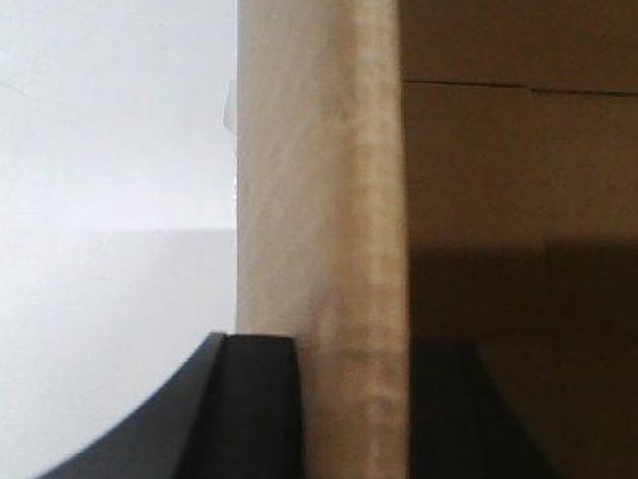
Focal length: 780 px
What distance is the large brown corrugated cardboard box at [361, 191] from the camera at?

92 millimetres.

Is the distance from the camera to the spot at pixel [271, 473] greater than the distance to the spot at pixel [299, 129]?

No.

Has the spot at pixel [503, 406] got more than 200 millimetres of space between it and the camera?

No.

How far is the spot at pixel [326, 67] from me, looking through this camera?

106 millimetres.

